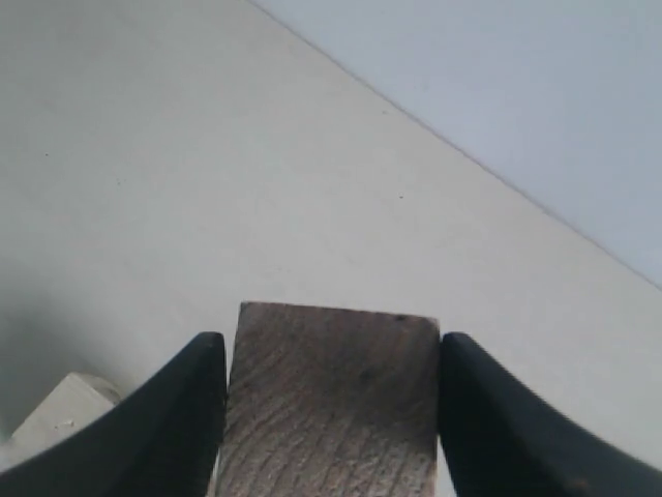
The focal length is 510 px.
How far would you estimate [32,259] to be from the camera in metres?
0.422

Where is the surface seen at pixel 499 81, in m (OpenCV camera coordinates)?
(0.129, -0.112, 0.390)

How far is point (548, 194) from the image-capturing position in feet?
1.463

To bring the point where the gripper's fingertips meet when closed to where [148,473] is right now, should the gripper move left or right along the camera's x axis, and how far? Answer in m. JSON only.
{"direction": "left", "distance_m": 0.025}

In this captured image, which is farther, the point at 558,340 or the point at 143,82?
the point at 143,82

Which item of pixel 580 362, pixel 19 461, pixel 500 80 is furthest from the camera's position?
pixel 580 362

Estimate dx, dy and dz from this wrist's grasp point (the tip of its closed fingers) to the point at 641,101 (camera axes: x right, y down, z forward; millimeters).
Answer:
(201, -113, 211)

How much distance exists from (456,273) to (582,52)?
20.2cm

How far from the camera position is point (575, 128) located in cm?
37.7

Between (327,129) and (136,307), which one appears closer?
(136,307)

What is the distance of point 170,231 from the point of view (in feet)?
1.443

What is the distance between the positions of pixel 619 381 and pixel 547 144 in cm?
21.0

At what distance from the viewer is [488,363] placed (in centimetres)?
9.8

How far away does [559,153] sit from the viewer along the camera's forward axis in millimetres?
403

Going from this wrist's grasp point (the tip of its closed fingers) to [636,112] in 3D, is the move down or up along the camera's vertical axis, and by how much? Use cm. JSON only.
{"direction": "up", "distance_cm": 10.8}

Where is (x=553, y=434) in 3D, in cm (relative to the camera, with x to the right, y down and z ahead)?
(3.3, 3.0, 7.5)

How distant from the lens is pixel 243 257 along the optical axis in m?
0.438

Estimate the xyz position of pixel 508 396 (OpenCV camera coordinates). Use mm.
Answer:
(30, 28, 87)

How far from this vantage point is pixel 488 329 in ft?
1.436

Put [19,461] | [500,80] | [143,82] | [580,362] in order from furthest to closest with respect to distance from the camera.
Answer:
[143,82] → [580,362] → [500,80] → [19,461]

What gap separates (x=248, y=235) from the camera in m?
0.445

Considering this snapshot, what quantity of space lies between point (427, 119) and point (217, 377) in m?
0.417

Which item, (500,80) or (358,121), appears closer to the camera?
(500,80)

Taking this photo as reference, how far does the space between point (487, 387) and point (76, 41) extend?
1.726 feet

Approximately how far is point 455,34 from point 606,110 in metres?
0.120

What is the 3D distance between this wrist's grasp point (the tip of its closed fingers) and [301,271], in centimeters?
31.9

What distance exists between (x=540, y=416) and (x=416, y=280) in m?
0.369
